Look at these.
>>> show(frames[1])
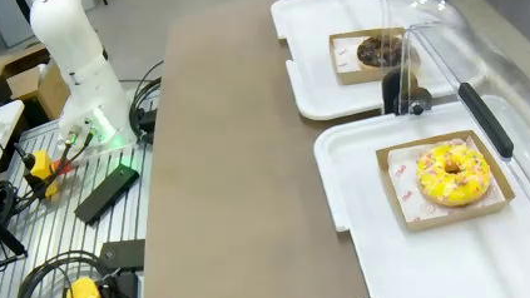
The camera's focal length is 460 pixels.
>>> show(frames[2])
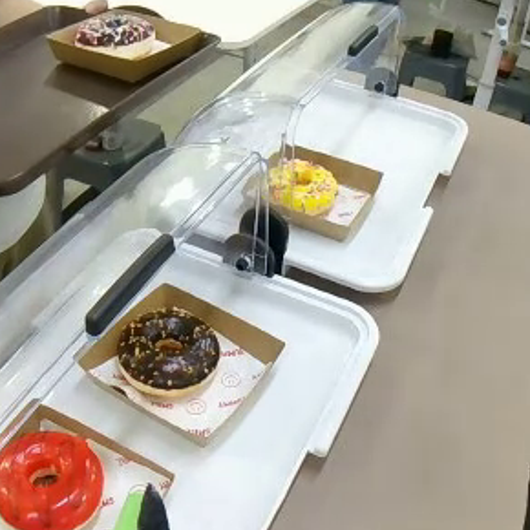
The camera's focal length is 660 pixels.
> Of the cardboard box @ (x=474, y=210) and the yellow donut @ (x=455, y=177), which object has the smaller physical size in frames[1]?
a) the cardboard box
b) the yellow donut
b
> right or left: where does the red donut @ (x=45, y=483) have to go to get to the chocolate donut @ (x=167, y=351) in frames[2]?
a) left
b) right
b
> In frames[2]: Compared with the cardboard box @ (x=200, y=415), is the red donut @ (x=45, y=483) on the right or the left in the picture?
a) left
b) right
a
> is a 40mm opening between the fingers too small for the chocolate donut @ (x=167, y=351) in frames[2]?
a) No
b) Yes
b
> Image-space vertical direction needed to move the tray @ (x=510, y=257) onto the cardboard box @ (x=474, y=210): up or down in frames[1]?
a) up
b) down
a
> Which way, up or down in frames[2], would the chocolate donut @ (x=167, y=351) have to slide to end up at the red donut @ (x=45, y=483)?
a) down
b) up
a
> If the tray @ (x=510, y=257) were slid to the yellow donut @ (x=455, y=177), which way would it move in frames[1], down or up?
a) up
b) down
a
